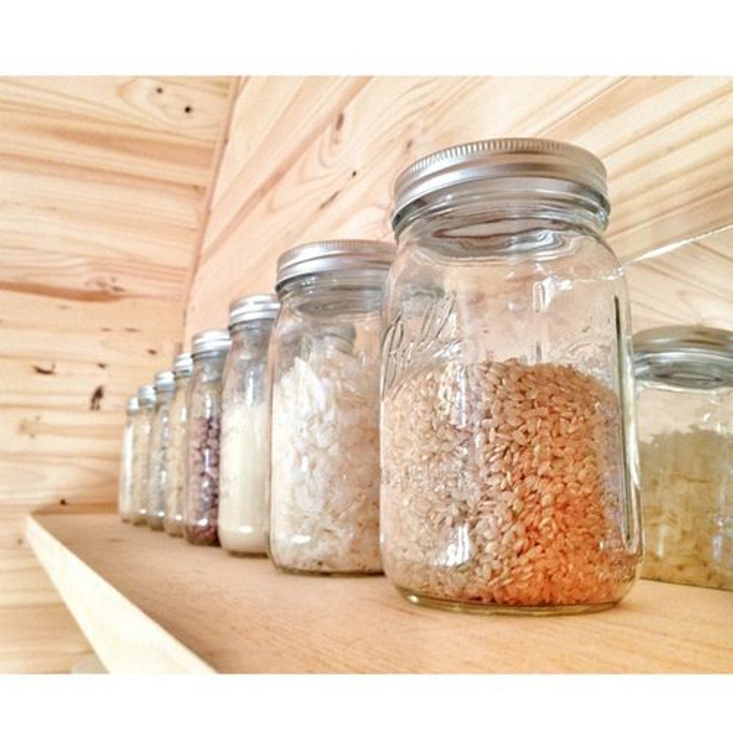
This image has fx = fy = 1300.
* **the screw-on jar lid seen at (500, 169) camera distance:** 502 mm
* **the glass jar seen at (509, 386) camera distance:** 489 mm
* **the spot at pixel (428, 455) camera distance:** 498 mm
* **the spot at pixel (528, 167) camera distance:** 501 mm
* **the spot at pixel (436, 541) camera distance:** 491 mm
